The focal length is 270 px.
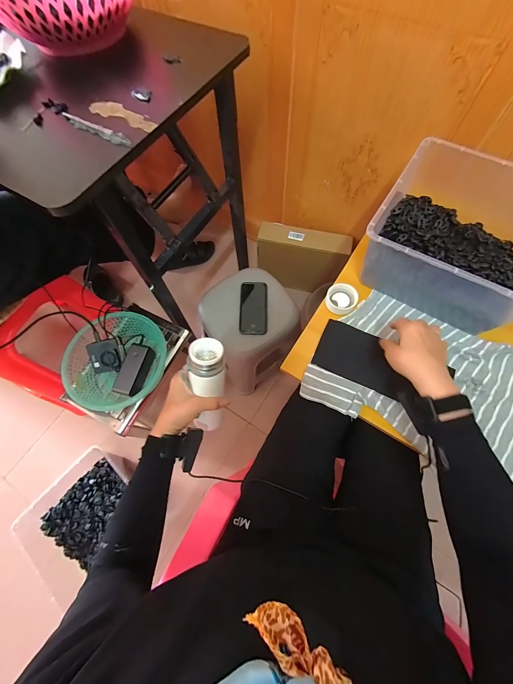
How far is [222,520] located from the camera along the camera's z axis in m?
0.432

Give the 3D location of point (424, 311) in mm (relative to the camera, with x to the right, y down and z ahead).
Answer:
(341, -62, 557)

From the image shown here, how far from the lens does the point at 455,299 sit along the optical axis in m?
0.532

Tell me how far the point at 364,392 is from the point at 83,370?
2.213ft

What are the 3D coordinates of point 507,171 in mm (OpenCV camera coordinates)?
(511, -346, 556)

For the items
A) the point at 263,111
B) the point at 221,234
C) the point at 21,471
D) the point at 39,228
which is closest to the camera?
the point at 39,228

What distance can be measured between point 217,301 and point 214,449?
1.662ft

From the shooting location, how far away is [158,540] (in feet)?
1.373

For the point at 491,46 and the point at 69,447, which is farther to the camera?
the point at 69,447

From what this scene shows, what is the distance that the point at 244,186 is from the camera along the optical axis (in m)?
1.020

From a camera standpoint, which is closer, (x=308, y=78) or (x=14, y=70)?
(x=14, y=70)

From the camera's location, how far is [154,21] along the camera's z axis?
55.2 cm

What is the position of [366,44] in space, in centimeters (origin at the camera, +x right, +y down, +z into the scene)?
(21.9, -59.3, 54.6)

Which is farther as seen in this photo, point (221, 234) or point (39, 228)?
point (221, 234)

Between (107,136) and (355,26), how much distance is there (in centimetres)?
53.3

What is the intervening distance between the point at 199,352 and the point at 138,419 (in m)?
0.402

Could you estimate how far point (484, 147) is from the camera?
0.571 metres

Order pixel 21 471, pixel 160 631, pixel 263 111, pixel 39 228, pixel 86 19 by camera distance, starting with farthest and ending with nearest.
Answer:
pixel 21 471, pixel 263 111, pixel 39 228, pixel 86 19, pixel 160 631

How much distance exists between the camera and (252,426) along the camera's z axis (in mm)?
987

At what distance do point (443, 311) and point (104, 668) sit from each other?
0.661 metres

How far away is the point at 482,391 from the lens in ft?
1.607

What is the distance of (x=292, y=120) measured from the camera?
75.8cm

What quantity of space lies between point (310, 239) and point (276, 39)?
1.591ft
